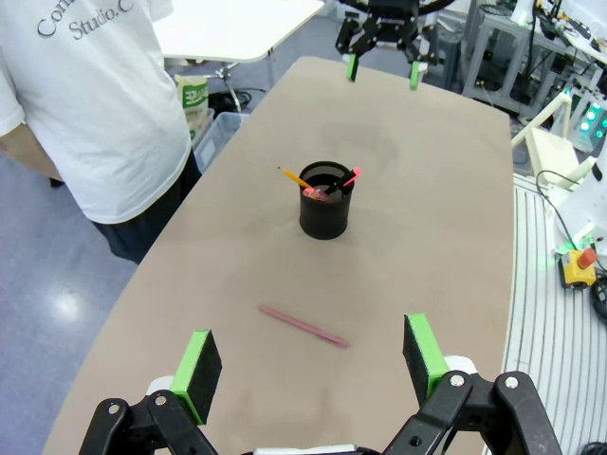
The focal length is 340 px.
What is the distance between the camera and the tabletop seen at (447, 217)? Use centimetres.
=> About 58.9 centimetres
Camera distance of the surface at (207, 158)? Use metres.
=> About 1.846 metres
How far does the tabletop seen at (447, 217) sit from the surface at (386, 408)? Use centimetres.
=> About 34.9 centimetres
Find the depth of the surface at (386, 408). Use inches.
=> About 16.5 inches
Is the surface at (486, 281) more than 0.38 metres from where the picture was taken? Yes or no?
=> Yes
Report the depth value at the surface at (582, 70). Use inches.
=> About 67.9 inches
